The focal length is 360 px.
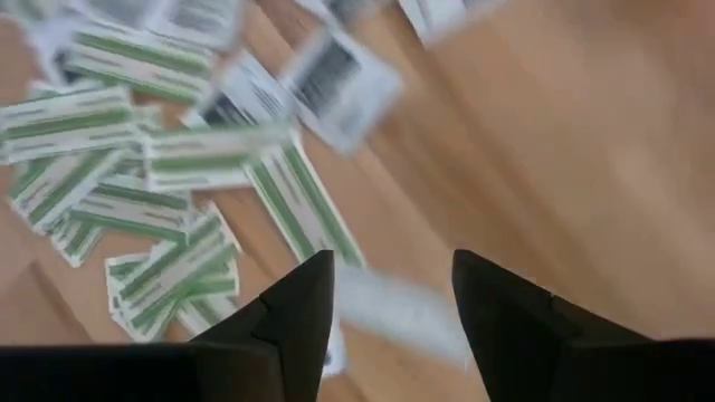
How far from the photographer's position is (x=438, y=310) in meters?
0.195

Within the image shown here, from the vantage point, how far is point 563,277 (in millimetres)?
183

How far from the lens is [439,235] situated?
19.2cm

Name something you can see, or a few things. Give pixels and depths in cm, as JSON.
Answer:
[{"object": "printed white packet", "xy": [341, 84], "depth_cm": 19.4}]

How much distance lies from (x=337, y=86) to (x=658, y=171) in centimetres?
16.3

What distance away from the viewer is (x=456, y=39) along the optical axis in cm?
18.3

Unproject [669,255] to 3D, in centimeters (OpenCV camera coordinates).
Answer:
(14.8, 2.5, 17.4)

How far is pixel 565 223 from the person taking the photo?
0.181m

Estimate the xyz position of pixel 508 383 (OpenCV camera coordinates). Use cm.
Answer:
(3.0, 3.7, 7.4)

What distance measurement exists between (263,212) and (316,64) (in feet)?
0.287

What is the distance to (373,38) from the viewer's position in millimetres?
190

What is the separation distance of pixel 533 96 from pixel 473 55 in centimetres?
3.6

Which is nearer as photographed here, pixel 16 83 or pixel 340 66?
pixel 340 66

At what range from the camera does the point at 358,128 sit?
0.637 ft

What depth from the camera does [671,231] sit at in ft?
0.567

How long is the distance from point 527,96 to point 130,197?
0.234 meters

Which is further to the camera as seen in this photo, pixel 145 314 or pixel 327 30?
pixel 145 314

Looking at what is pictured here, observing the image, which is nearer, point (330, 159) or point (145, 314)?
point (330, 159)
